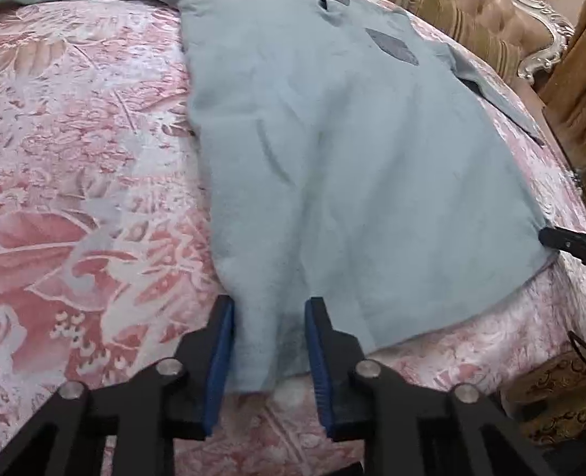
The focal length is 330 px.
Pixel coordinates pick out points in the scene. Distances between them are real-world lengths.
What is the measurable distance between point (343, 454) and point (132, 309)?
0.354 ft

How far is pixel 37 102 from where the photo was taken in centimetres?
13.6

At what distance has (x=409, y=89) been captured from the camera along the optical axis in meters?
0.289

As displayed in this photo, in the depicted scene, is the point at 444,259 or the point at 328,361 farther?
the point at 444,259

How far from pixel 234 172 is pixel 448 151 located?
0.200 m

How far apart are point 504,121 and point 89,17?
1.880ft

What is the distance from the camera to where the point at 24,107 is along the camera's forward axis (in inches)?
5.18

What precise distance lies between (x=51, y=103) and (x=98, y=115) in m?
0.034

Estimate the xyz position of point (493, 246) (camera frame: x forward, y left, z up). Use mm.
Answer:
(222, -157, -8)

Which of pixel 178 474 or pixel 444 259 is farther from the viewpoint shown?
pixel 444 259

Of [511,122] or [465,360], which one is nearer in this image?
[465,360]

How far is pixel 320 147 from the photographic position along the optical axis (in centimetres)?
19.1

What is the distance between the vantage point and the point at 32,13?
16.8 cm

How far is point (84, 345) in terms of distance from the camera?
0.101m

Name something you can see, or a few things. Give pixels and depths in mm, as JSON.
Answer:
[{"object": "pink floral bedspread", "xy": [26, 190], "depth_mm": 115}, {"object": "pale blue long-sleeved shirt", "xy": [334, 148], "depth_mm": 197}]

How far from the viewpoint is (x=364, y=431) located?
0.222 ft

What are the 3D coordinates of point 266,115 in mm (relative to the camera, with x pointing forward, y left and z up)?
(187, 16, 74)

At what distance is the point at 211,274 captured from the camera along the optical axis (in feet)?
0.443
